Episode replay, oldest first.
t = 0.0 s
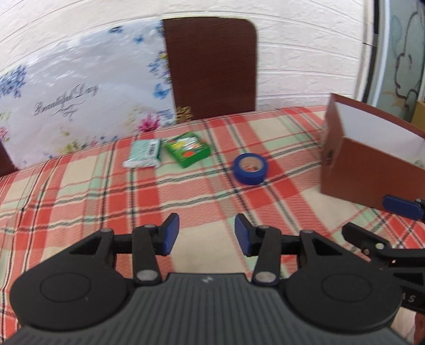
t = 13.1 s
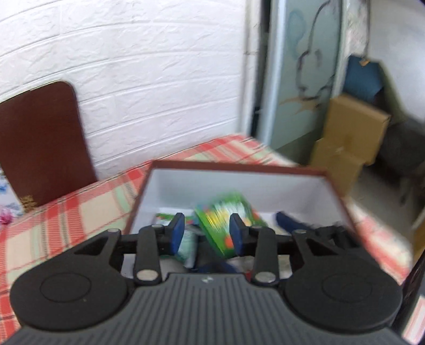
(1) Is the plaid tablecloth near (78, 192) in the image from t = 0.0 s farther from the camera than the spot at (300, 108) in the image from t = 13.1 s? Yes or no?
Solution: No.
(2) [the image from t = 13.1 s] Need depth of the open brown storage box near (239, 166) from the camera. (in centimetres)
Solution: Approx. 27.9 cm.
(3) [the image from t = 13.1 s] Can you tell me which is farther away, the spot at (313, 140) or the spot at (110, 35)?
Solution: The spot at (313, 140).
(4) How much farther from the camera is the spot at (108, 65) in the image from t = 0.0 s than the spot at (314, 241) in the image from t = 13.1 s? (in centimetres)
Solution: 22.1 cm.
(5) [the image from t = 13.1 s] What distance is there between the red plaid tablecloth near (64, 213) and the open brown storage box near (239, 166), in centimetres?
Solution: Approx. 31.8 cm.
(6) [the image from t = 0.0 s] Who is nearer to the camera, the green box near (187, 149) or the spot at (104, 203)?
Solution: The spot at (104, 203).
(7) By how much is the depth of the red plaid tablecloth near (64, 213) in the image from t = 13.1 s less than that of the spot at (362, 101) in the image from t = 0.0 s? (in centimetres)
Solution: 31.7 cm.
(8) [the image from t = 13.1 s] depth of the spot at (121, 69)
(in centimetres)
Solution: Approx. 33.0 cm.
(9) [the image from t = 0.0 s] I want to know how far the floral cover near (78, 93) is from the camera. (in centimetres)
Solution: Approx. 30.9 cm.
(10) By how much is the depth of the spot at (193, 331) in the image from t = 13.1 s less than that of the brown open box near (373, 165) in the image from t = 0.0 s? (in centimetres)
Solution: 15.6 cm.
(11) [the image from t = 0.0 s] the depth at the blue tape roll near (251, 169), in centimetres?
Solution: Approx. 29.0 cm.
